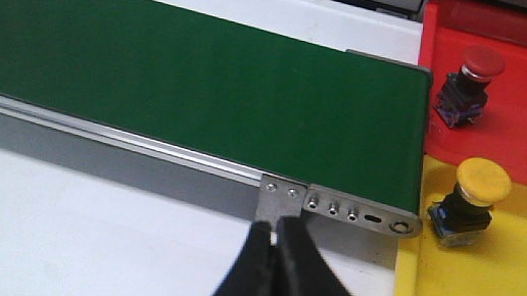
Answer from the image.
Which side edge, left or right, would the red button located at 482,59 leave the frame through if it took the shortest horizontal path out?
right

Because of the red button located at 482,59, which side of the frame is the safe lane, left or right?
left

